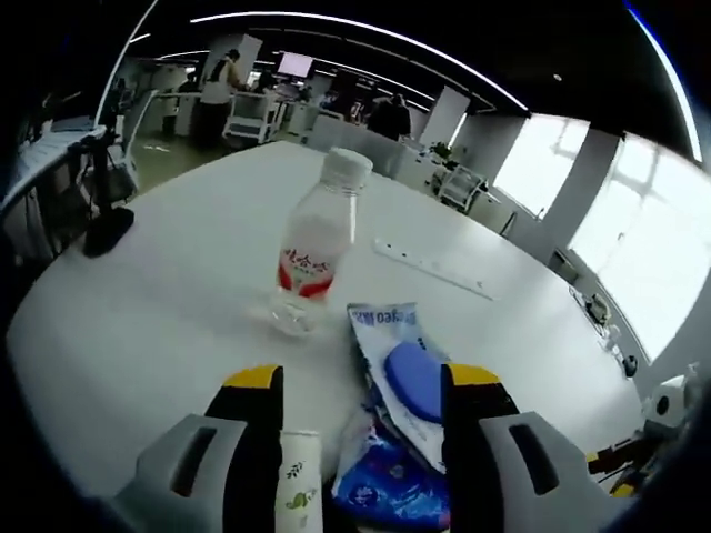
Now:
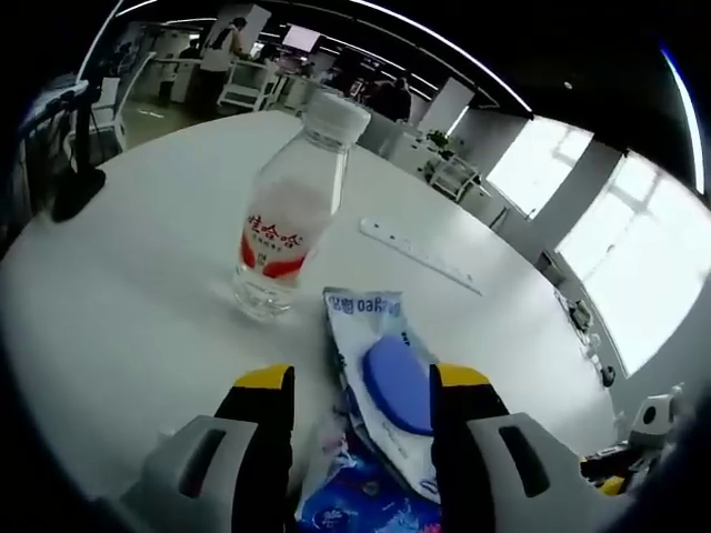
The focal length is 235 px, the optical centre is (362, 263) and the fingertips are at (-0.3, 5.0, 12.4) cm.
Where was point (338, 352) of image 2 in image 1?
[363, 356]
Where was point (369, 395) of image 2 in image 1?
[392, 391]
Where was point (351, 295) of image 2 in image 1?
[371, 309]
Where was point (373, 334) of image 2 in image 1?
[393, 341]
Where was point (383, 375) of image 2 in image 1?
[403, 374]
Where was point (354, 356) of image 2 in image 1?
[377, 359]
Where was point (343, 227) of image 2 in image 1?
[360, 249]
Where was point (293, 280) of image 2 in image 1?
[323, 299]
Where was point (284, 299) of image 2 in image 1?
[316, 315]
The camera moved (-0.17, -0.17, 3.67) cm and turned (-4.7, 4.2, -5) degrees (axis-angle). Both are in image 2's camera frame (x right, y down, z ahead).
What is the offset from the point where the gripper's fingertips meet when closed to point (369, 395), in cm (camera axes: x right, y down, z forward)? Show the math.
Match in image 1: (392, 391)
Lens distortion: significant, but it mostly cancels in the depth
Without the rotation = (392, 391) rotated by (4.7, -4.2, 5) degrees = (364, 368)
Parallax in y = 368 − 395 = -27 px
Pixels from centre = 368 − 263 = 105 px
Depth = (focal length × move down − pixels from centre × move ahead) / parallax = (235 × (-0.17) − 105 × 3.67) / (-27) = (-39.95 − 385.35) / (-27) = -425.3 / (-27) = 15.8 cm
Right of the camera ≈ 0.5 cm
Down from the camera ≈ 10.1 cm
From the fingertips = (right, down, depth) − fingertips = (0.5, 10.1, 15.8) − (-0.3, 5.0, 12.4) = (0.8, 5.1, 3.4) cm
Between the fingers? no
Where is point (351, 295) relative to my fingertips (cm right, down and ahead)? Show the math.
Match in image 1: (371, 309)
Lens distortion: small
Without the rotation = (371, 309) rotated by (4.7, -4.2, 5) degrees = (351, 289)
Parallax in y = 289 − 295 = -6 px, too small to triangulate
Depth by eye ≈ 23.8 cm
Right of the camera = (x − centre x) × depth / focal length = (351 − 362) × 23.8 / 235 = -1.1 cm
Down from the camera = (y − centre y) × depth / focal length = (295 − 263) × 23.8 / 235 = 3.2 cm
From the fingertips = (right, down, depth) − fingertips = (-1.1, 3.2, 23.8) − (-0.3, 5.0, 12.4) = (-0.8, -1.8, 11.4) cm
Between the fingers? no
